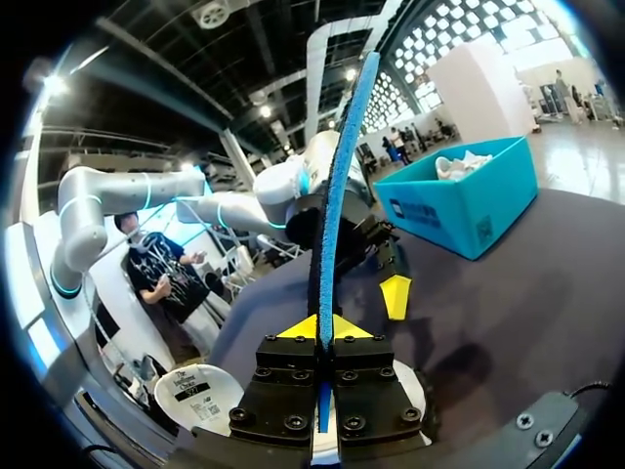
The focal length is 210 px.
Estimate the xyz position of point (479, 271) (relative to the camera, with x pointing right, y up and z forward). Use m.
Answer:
(0.242, -0.049, 0.256)

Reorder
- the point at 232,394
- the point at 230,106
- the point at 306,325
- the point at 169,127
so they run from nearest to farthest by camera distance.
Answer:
1. the point at 306,325
2. the point at 232,394
3. the point at 169,127
4. the point at 230,106

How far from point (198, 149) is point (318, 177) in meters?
7.14

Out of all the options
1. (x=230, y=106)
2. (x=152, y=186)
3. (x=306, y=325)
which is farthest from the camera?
(x=230, y=106)

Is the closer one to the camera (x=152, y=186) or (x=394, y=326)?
(x=394, y=326)

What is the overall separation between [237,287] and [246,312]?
299.7 centimetres

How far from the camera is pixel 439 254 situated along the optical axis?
1.175 ft

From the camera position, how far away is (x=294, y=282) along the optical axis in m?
0.63

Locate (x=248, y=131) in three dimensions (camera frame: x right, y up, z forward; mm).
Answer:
(-2761, 3863, 6215)

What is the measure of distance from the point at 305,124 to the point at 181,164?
468.9cm

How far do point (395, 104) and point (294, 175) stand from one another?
7665mm

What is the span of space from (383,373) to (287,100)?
730.7 centimetres

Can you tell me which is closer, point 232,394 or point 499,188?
point 232,394

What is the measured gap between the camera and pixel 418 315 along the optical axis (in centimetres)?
26.5

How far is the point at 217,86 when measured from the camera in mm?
3632

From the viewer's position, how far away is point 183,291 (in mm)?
1149

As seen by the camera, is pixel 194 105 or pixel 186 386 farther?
pixel 194 105

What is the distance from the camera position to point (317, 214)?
223 mm

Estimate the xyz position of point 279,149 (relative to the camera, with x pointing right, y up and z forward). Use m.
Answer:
(-1.770, 3.433, 7.178)

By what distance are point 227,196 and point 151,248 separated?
48.01 inches

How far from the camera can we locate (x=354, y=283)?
0.44 m

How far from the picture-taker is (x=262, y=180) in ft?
1.20

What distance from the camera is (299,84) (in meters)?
5.00
